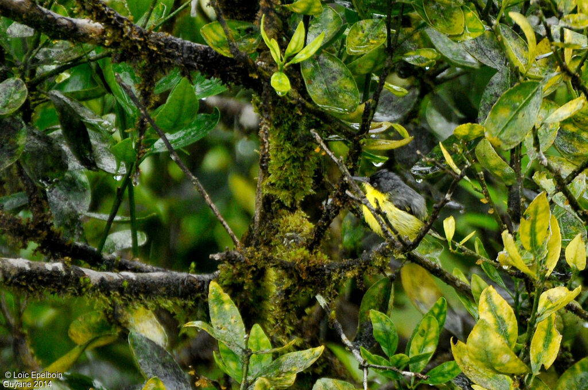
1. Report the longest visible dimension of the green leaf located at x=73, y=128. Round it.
8 centimeters or so.
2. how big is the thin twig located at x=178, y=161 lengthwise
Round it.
That's around 18 centimeters.
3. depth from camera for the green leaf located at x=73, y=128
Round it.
70 centimeters, roughly.
